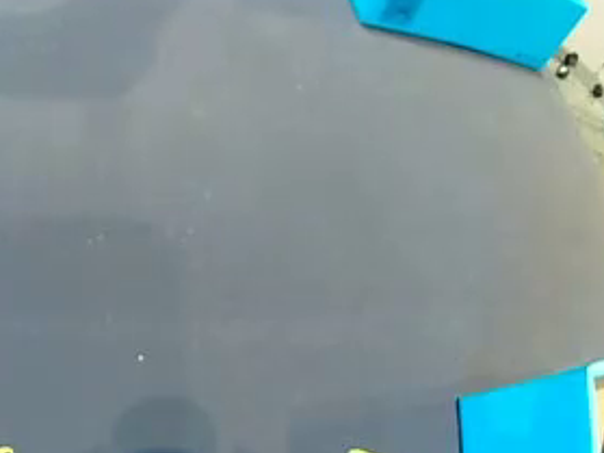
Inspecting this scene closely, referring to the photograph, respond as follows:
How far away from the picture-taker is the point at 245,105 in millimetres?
404

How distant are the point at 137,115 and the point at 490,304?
0.352m

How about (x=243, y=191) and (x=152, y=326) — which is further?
(x=243, y=191)

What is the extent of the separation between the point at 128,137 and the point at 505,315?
366mm

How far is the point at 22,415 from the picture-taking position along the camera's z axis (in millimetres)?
244

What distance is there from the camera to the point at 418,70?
0.496 m

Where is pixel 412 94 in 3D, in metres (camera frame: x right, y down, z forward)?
(0.124, -0.143, 0.473)

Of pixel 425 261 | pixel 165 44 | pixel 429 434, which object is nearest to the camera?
pixel 429 434

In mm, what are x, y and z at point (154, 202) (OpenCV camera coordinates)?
(-112, -20, 339)

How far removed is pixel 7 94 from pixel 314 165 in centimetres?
29.0

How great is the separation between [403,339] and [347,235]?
0.094 m

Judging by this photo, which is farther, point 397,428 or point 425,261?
point 425,261

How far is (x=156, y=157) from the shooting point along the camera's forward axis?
14.06 inches

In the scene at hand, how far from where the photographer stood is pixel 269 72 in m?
0.431

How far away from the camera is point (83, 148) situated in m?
0.344

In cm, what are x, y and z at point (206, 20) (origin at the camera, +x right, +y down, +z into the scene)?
(-8.8, -22.2, 44.6)

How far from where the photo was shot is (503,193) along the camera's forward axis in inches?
17.72

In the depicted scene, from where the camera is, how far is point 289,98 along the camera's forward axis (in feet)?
1.380

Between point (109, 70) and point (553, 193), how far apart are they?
0.492 meters

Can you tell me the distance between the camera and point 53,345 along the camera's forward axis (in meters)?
0.271

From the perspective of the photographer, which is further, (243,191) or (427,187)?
(427,187)

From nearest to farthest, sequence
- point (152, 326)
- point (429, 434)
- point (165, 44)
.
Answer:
point (152, 326) → point (429, 434) → point (165, 44)

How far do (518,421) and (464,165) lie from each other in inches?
9.70
